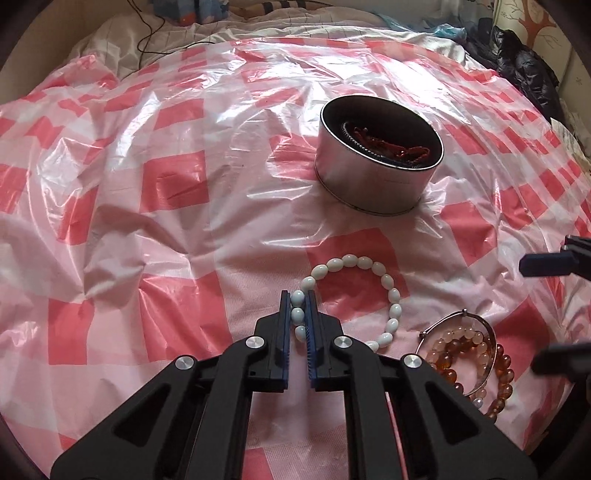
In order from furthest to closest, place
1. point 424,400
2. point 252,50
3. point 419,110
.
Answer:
point 252,50, point 419,110, point 424,400

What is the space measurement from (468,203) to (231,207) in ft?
0.67

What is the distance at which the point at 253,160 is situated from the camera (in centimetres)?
17.0

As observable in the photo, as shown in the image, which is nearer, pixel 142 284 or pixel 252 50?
pixel 142 284

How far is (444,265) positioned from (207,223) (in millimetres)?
168

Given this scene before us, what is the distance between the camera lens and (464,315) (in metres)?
0.12

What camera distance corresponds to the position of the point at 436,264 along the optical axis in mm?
133

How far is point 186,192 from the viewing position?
0.15 metres

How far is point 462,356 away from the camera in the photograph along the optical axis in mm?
103

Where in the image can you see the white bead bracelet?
(391, 295)

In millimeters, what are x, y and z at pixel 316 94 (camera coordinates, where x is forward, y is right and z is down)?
(238, 28, -179)

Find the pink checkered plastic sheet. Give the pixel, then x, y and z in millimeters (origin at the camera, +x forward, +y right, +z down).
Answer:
(177, 177), at (156, -91, -49)

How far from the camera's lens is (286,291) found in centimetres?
12.3

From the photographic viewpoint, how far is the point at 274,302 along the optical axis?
0.416 ft

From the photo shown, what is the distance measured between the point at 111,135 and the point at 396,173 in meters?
0.30

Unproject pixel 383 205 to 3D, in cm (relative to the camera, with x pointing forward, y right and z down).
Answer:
(15.0, 6.3, -2.5)

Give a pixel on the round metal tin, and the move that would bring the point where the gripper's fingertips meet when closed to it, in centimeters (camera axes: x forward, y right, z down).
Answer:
[373, 184], offset (0.6, 5.1, -7.0)

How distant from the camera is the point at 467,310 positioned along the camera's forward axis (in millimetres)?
117

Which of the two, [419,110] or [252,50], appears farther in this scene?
[252,50]
